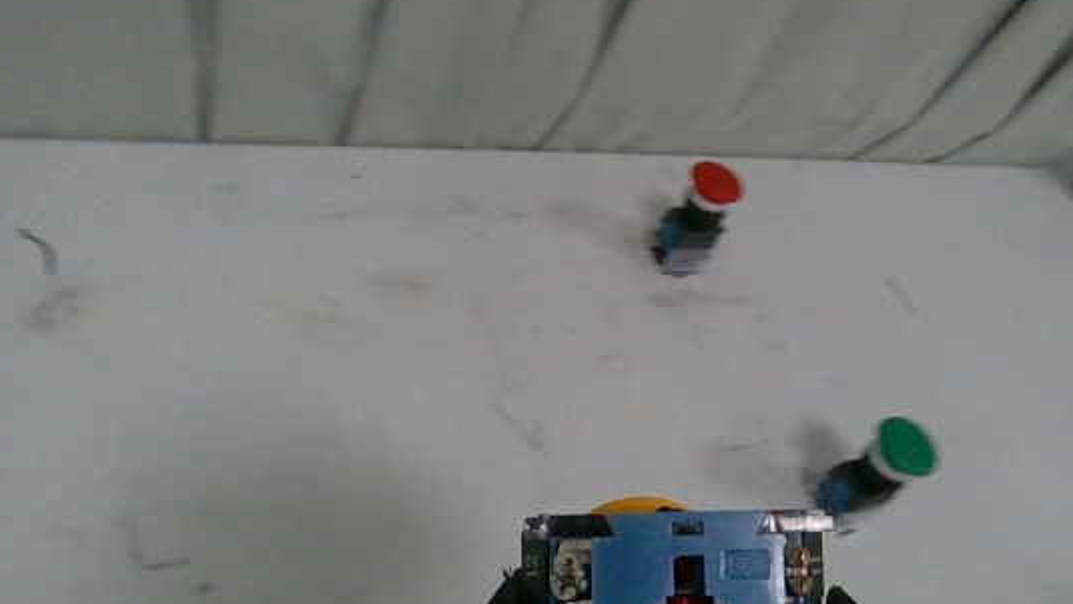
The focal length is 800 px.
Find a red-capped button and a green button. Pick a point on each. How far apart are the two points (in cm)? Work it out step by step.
Red-capped button: at (719, 187), depth ≈ 52.0 cm
Green button: at (905, 444), depth ≈ 43.4 cm
Gap across the image ≈ 18.6 cm
Depth gap = 52.0 - 43.4 = 8.6 cm
Distance = √(gap across the image² + depth gap²) = √(18.6² + 8.6²) = 20.5 cm
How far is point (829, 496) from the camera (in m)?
0.474
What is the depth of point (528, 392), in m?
0.466
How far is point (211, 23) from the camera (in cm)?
41.8
